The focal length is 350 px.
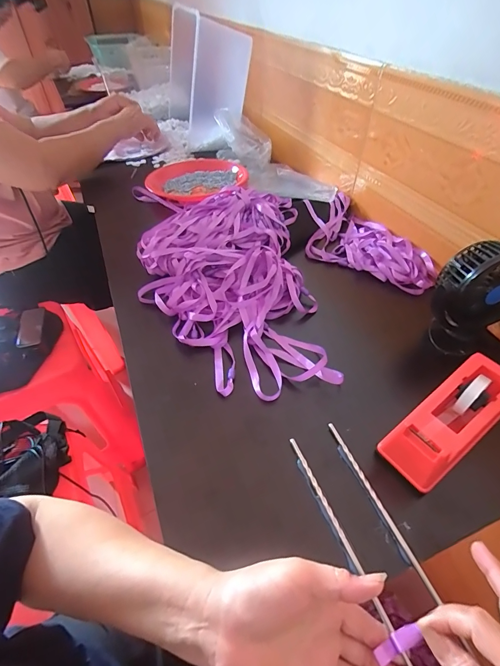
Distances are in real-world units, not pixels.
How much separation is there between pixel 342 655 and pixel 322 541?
7.7 centimetres

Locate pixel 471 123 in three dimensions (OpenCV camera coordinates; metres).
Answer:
(0.302, -0.287, 0.480)

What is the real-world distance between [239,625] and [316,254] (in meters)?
0.55

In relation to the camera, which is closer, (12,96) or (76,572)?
(76,572)

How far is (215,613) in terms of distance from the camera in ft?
0.79

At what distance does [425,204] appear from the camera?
2.268 ft

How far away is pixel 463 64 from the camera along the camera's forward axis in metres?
1.44

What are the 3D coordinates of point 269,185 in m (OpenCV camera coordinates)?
(0.047, -0.353, 0.839)

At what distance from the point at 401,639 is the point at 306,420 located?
19.9 centimetres

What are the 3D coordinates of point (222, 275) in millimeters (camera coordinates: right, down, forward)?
(-43, -91, 546)

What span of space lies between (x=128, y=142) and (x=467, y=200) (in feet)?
3.08

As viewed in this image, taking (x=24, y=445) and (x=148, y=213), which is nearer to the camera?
(x=24, y=445)

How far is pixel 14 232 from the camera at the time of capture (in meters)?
0.93

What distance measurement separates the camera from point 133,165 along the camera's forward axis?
100.6cm

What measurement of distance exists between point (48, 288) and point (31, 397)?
341 millimetres

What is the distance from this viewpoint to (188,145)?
102.7 centimetres

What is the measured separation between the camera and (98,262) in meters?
1.06

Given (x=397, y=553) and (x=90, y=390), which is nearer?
(x=397, y=553)

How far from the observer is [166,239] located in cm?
57.7

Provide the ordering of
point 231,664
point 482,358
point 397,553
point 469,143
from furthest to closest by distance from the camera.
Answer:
point 469,143 → point 482,358 → point 397,553 → point 231,664

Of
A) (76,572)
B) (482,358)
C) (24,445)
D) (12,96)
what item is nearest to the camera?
(76,572)

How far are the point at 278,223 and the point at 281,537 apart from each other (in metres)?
0.50

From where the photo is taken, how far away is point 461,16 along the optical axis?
126.0 centimetres
